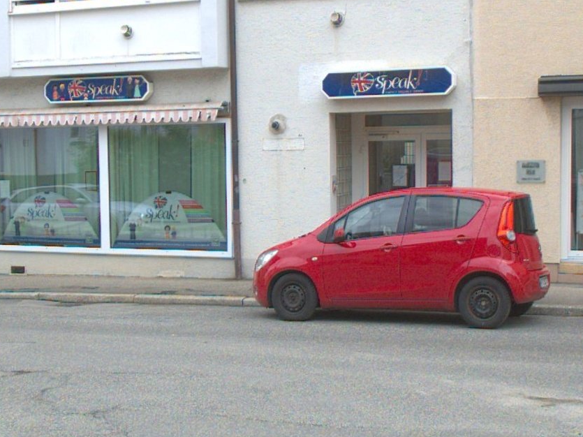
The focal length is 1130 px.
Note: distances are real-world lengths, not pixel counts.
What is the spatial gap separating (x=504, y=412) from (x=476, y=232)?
4.92m

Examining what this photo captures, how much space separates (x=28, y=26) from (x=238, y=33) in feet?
12.5

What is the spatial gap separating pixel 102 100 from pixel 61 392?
32.0ft

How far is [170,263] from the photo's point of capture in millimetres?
18714

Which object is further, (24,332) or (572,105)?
(572,105)

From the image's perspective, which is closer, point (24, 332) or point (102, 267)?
point (24, 332)

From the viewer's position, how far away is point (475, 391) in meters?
9.28

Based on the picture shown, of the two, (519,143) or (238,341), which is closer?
(238,341)

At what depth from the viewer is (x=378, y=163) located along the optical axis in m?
20.3

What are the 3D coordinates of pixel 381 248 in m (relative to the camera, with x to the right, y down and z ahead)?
(1.07, 0.34, 13.60)

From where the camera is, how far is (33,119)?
19.2 meters

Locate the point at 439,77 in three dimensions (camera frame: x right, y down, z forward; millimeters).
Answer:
(2159, -1972, 16690)

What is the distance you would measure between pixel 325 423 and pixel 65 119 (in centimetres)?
1187

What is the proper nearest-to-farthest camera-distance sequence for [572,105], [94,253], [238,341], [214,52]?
1. [238,341]
2. [572,105]
3. [214,52]
4. [94,253]

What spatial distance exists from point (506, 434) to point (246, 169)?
35.1 ft

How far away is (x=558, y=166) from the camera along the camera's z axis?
53.6 feet

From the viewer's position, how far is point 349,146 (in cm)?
1856

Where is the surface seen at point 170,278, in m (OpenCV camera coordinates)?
(-2.00, 0.96, 18.65)

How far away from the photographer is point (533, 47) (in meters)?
16.4

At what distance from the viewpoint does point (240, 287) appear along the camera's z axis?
56.9 feet

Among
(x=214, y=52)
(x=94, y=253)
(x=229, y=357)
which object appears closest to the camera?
(x=229, y=357)

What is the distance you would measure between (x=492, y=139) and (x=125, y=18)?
20.5 ft

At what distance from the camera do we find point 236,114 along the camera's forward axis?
18.1 m
